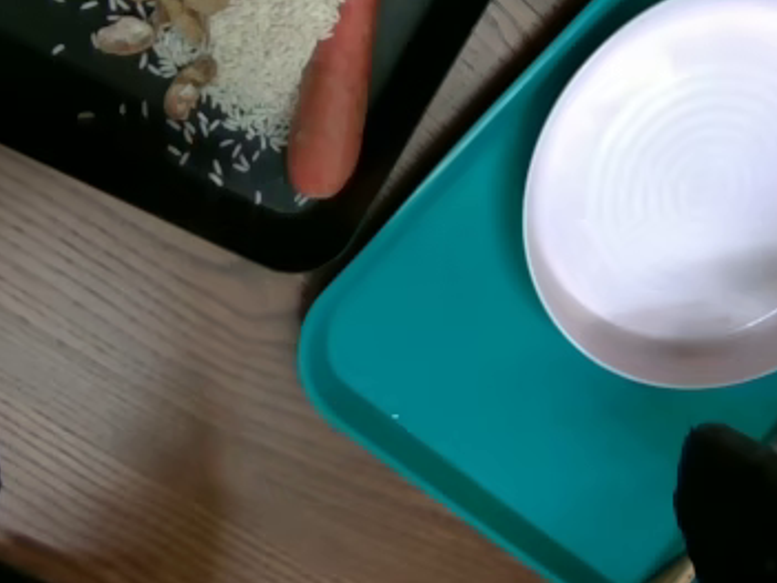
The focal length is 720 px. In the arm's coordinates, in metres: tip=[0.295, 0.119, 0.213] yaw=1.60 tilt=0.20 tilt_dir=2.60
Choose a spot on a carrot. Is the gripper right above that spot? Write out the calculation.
Carrot: at (328, 123)
Spot straight below the gripper: (280, 130)
Offset right in the picture: about 0.018 m
Offset up in the picture: about 0.007 m
Picture right, in the arm's axes = (cos(yaw), sin(yaw)) = (cos(1.60), sin(1.60)) = (-0.029, 1.000)
Picture up, in the arm's axes = (-sin(yaw), cos(yaw)) = (-1.000, -0.029)
Move = offset right * picture right + offset up * picture up = 0.018 * (-0.029, 1.000) + 0.007 * (-1.000, -0.029) = (-0.008, 0.018) m
Target = tip + move = (0.295, 0.119) + (-0.008, 0.018) = (0.287, 0.137) m
Length of the move = sqrt((-0.008)^2 + 0.018^2) = 0.01970 m
Lined up (within 0.02 m)? 0.01970 < 0.02, so yes
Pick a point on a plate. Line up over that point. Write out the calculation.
Plate: at (731, 171)
Spot straight below the gripper: (280, 130)
Offset right in the picture: about 0.204 m
Offset up in the picture: about -0.021 m
Picture right, in the arm's axes = (cos(yaw), sin(yaw)) = (cos(1.60), sin(1.60)) = (-0.029, 1.000)
Picture up, in the arm's axes = (-sin(yaw), cos(yaw)) = (-1.000, -0.029)
Move = offset right * picture right + offset up * picture up = 0.204 * (-0.029, 1.000) + (-0.021) * (-1.000, -0.029) = (0.015, 0.205) m
Target = tip + move = (0.295, 0.119) + (0.015, 0.205) = (0.310, 0.324) m
Length of the move = sqrt(0.015^2 + 0.205^2) = 0.206 m
Already lined up (within 0.02 m)? 0.206 >= 0.02, so no
